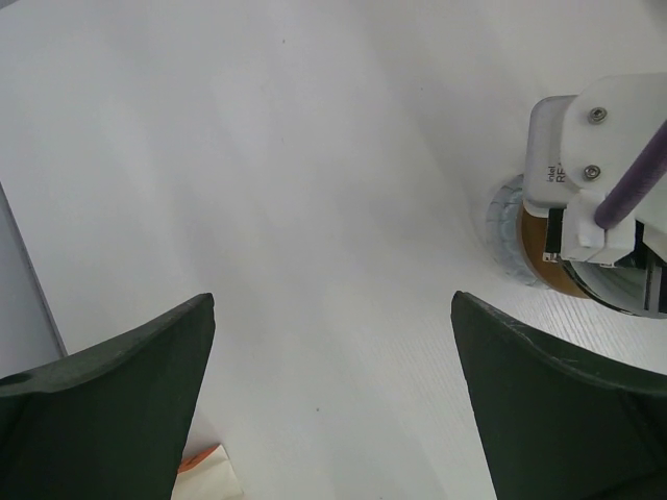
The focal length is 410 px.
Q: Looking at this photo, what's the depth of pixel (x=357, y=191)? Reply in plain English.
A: From where the picture was taken, pixel (x=357, y=191) is about 0.400 metres away.
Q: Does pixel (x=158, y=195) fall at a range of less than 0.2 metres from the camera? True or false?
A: False
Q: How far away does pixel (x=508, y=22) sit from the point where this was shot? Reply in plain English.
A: The estimated depth of pixel (x=508, y=22) from the camera is 0.398 metres.
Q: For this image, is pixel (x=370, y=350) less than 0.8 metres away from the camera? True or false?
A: True
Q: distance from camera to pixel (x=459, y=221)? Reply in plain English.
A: The range from the camera to pixel (x=459, y=221) is 0.391 metres.
